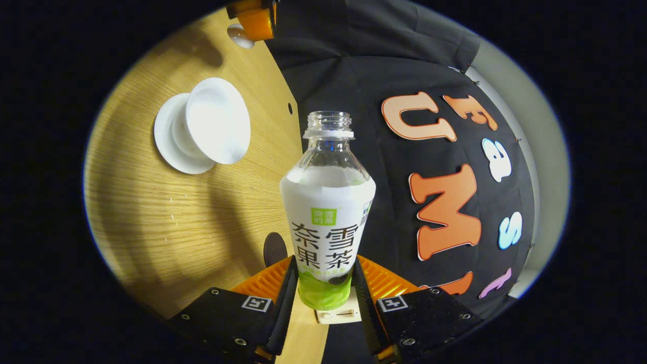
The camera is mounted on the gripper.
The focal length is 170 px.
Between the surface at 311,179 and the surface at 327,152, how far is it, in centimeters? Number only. 2.0
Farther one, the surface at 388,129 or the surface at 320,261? surface at 388,129
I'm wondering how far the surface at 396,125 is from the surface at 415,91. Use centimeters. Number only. 24.8
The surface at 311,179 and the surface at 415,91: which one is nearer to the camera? surface at 311,179
